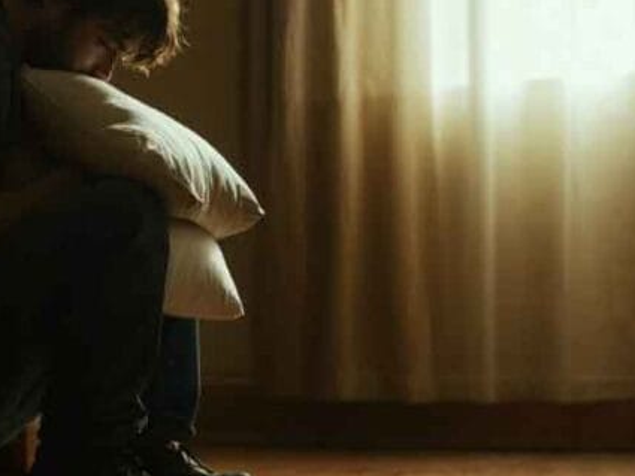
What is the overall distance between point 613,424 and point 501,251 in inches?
15.8

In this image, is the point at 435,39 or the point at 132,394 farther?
the point at 435,39

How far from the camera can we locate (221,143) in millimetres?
3443

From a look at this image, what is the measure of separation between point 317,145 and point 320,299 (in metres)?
0.32

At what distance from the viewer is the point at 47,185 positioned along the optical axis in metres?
1.66

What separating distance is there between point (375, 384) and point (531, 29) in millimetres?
780

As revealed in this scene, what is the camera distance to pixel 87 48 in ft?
5.75

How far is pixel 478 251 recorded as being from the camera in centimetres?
311

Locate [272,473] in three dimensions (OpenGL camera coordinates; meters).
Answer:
(-0.07, -0.38, -2.55)

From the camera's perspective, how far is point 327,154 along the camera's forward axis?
3.22 metres

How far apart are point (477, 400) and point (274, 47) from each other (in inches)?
33.1

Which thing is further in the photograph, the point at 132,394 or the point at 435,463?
the point at 435,463

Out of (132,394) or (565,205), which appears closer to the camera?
(132,394)

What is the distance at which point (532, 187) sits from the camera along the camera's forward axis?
3.12m

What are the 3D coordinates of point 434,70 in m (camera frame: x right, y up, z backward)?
(0.24, 0.34, -3.20)

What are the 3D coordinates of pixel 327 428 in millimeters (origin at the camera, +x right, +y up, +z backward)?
(21, -396, -3267)

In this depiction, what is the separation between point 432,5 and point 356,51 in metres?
0.18

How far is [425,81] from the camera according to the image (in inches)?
125

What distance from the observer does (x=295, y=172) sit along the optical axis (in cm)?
323

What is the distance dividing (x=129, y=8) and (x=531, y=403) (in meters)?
1.68

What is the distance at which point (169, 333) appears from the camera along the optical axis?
6.20ft
